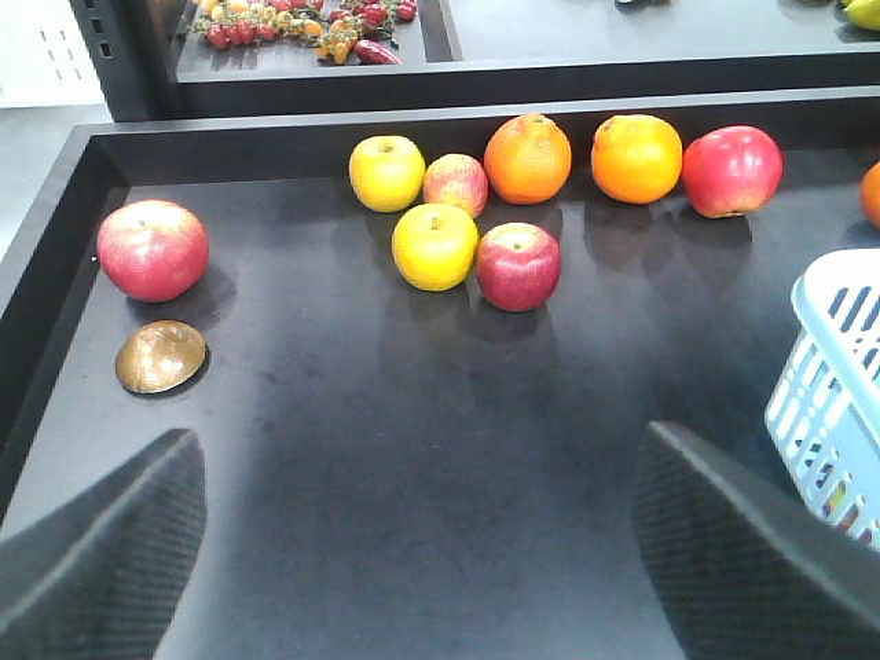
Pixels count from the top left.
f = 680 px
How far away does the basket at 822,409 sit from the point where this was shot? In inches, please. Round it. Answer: Approx. 17 in.
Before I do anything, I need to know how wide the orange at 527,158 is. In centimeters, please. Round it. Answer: Approx. 9 cm.
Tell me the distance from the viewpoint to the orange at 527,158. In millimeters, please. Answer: Approx. 694 mm.
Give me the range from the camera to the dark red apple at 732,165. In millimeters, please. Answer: Approx. 668 mm.
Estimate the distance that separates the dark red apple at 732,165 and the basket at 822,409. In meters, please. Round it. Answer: Approx. 0.31 m.
